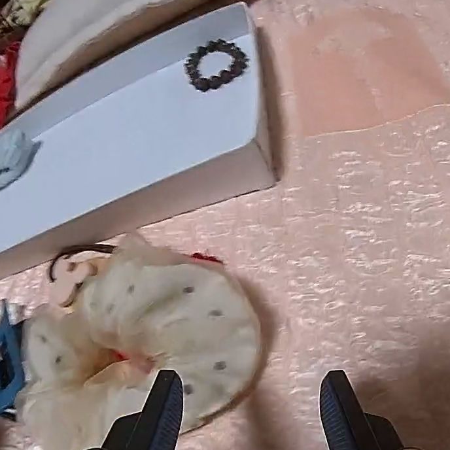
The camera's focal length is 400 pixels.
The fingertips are 3 cm off the bed.
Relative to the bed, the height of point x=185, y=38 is 2 cm.
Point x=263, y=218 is 0 cm above the bed.
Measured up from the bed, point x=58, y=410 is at 3 cm.
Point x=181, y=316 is 3 cm above the bed.
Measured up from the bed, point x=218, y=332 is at 2 cm.
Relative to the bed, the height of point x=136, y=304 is 4 cm.
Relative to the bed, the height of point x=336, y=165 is 0 cm.
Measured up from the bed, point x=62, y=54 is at 5 cm.
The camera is 15 cm above the bed.
